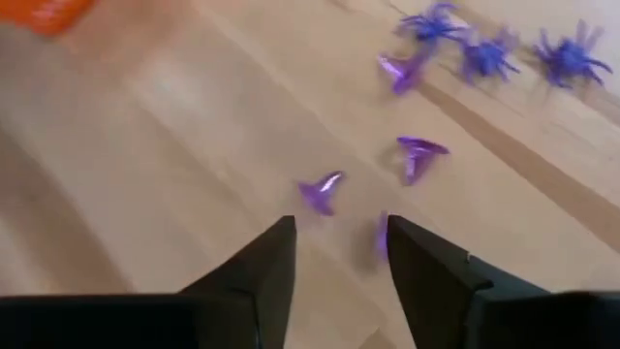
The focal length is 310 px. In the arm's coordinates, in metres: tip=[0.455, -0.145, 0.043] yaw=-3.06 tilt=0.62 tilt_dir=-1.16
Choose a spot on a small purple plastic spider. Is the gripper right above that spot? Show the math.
Small purple plastic spider: pixel (567, 61)
Going straight down, the gripper lands at: (358, 232)
Error right in the picture ≈ 0.100 m
Error up in the picture ≈ 0.078 m
Picture right, in the arm's axes = (cos(yaw), sin(yaw)) = (cos(-3.06), sin(-3.06)) = (-0.997, -0.082)
Picture up, in the arm's axes = (-sin(yaw), cos(yaw)) = (0.082, -0.997)
Move = error right · picture right + error up · picture up = 0.100 · (-0.997, -0.082) + 0.078 · (0.082, -0.997) = (-0.093, -0.086) m
Goal = tip + move = (0.455, -0.145) + (-0.093, -0.086) = (0.362, -0.231) m
Distance to move = √((-0.093)² + (-0.086)²) = 0.127 m
Lined up (within 0.02 m)? 0.127 ≥ 0.02, so no
